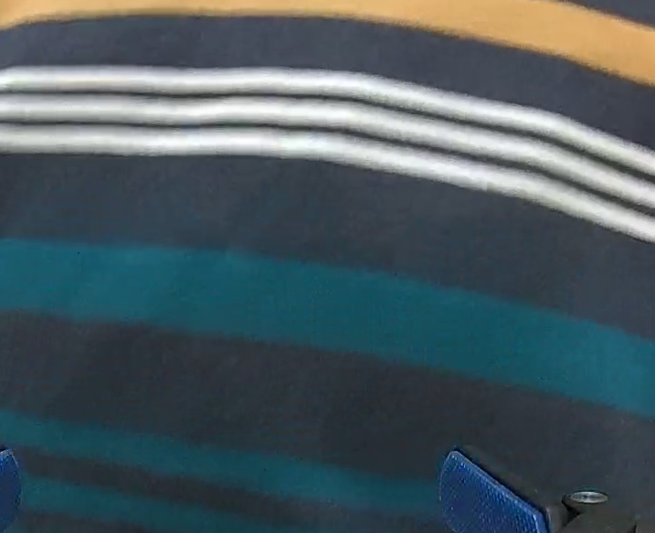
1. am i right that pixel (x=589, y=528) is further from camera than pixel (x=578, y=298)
No.
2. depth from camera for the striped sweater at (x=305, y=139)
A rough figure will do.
258 mm or so.
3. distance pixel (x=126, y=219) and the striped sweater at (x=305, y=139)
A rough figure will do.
Estimated: 76 mm.
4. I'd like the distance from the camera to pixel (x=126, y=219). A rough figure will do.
Maybe 256 mm.
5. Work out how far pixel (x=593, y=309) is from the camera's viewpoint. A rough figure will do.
Its depth is about 246 mm.
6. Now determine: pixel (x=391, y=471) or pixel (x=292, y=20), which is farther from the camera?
Pixel (x=292, y=20).
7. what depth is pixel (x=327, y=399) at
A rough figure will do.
Roughly 237 mm from the viewpoint.
